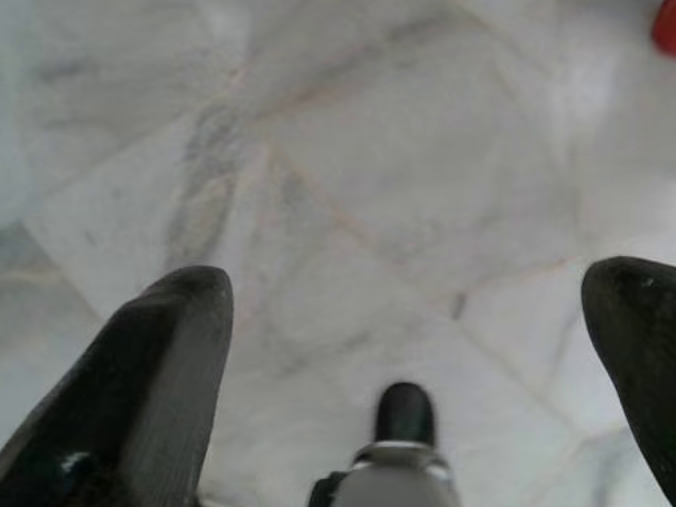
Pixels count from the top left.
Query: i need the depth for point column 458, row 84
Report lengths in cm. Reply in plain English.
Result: I'd estimate 70.2 centimeters.
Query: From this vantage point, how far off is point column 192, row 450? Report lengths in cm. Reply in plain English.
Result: I'd estimate 7.8 centimeters.
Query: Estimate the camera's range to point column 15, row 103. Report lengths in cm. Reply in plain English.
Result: Roughly 85.1 centimeters from the viewpoint.
